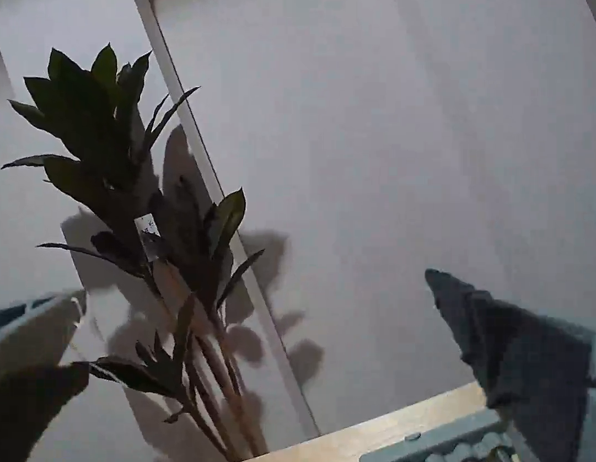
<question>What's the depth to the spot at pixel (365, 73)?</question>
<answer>It's about 1.76m away.</answer>
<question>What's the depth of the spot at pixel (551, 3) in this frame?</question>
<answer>That's 1.52m.</answer>
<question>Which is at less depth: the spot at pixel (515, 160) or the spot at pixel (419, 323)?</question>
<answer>The spot at pixel (515, 160) is in front.</answer>
